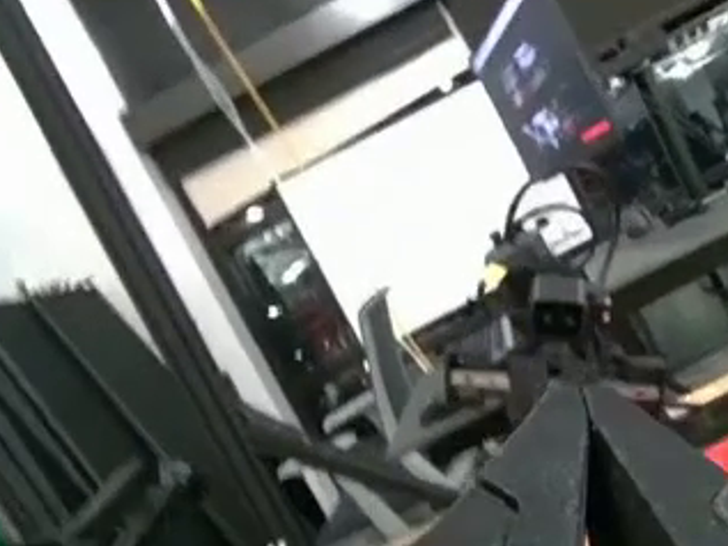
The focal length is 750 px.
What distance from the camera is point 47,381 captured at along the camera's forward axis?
2.957 m

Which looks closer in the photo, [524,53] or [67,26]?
[524,53]

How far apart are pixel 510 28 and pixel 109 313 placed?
2.667 metres

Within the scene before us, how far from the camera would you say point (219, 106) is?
12.092 ft

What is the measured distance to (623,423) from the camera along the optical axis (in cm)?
8.6

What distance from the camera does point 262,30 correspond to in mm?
3610

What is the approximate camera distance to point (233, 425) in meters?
0.807

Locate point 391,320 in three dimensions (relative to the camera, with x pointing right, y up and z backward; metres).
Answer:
(0.098, -0.151, -2.431)

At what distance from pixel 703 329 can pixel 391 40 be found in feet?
6.687

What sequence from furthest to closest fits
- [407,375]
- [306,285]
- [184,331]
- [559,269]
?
[306,285] → [407,375] → [184,331] → [559,269]

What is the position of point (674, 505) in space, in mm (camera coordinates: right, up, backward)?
(28, -22, -64)

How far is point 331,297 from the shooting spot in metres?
3.653

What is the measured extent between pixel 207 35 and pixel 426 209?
130.3 centimetres

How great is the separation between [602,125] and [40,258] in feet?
10.376

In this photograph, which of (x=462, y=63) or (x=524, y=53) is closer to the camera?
(x=524, y=53)

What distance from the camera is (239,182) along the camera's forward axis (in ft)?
12.319

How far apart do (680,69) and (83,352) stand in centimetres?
288.3

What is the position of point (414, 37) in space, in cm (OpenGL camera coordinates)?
(24.7, 109.6, -351.7)

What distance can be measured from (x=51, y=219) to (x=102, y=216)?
331.9 cm

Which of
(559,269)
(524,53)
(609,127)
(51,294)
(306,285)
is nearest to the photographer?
(559,269)

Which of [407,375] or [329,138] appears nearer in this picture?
[407,375]

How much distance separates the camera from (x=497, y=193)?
3.302 meters

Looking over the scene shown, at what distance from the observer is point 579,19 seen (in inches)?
132.76
